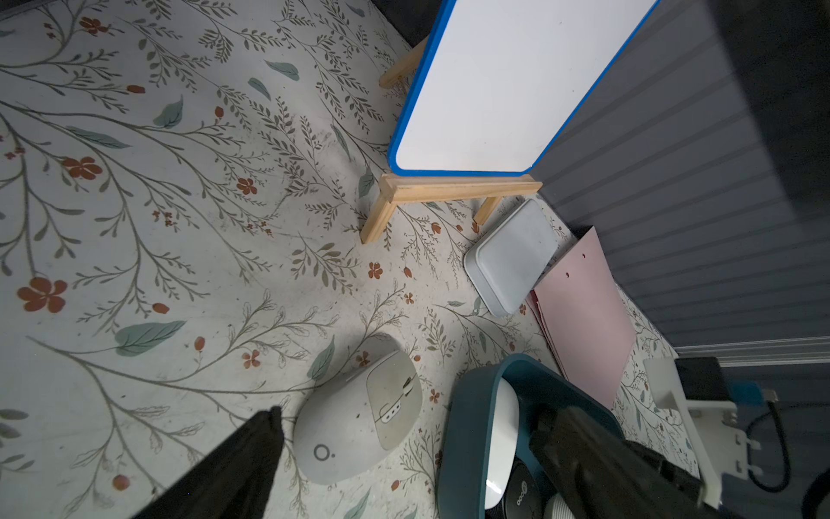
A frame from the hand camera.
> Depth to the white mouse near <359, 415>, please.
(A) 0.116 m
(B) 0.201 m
B
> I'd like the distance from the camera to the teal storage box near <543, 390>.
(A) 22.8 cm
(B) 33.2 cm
B
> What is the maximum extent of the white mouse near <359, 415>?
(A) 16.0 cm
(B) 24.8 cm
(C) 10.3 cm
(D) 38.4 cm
C
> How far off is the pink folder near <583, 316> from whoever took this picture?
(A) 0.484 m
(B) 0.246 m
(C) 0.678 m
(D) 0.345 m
A
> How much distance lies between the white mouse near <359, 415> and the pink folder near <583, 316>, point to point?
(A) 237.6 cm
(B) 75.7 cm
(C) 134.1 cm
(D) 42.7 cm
D
